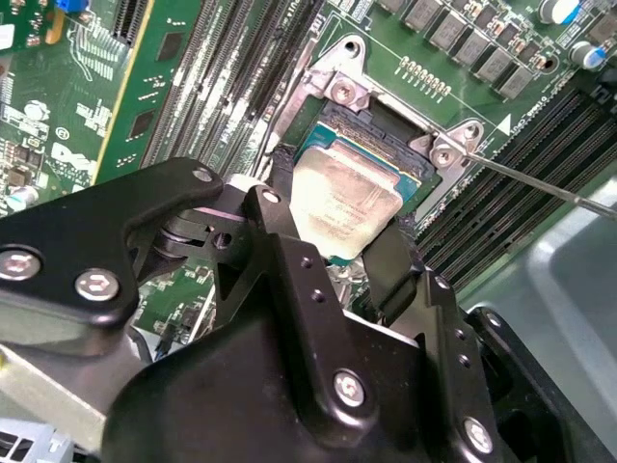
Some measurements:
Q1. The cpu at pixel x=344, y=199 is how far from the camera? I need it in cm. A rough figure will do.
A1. It's 14 cm away.

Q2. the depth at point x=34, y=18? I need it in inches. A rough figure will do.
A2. I'd say 4 in.

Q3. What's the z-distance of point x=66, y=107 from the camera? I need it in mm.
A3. I'd say 148 mm.

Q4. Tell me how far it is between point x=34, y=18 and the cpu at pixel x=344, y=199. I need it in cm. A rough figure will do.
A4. Roughly 11 cm in a straight line.

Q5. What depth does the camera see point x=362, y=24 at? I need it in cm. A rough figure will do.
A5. 13 cm from the camera.

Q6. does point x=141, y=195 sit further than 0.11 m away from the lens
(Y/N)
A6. N.

